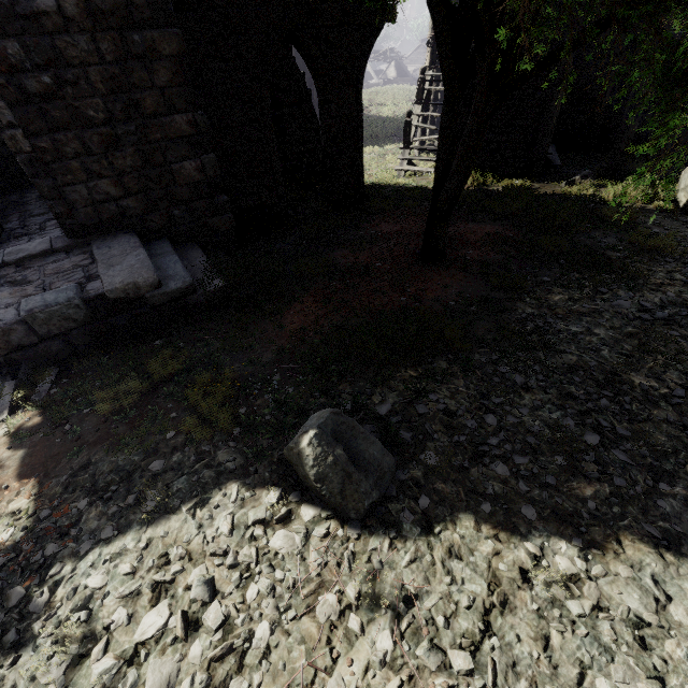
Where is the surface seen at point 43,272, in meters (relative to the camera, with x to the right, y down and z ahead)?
(-5.46, -1.30, 6.25)

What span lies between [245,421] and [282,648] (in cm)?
236

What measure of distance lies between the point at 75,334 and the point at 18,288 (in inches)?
52.1

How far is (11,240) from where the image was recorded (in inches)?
291

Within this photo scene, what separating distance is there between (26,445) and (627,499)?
7.02 metres

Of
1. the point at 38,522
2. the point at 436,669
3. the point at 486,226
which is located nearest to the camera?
the point at 436,669

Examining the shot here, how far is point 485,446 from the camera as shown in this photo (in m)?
3.90

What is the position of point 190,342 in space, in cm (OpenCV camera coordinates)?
(-268, -3, 602)

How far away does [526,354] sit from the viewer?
5117 millimetres

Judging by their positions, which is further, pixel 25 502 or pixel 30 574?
pixel 25 502

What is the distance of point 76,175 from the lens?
645 cm

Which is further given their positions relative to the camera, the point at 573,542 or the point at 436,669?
the point at 573,542

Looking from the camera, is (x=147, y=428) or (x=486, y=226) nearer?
(x=147, y=428)

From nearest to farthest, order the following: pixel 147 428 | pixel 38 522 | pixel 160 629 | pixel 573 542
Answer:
pixel 160 629 → pixel 573 542 → pixel 38 522 → pixel 147 428

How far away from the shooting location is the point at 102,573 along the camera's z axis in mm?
3172

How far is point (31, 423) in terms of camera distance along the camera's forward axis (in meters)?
4.80

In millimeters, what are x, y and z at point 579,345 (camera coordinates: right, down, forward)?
(3596, 25, 5242)

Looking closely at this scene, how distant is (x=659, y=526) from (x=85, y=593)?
5.25 meters

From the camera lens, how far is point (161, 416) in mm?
4598

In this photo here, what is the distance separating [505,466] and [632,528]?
3.72 feet

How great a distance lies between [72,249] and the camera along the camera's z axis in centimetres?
687

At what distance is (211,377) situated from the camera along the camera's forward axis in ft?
16.7

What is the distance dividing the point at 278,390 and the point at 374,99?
1362 inches
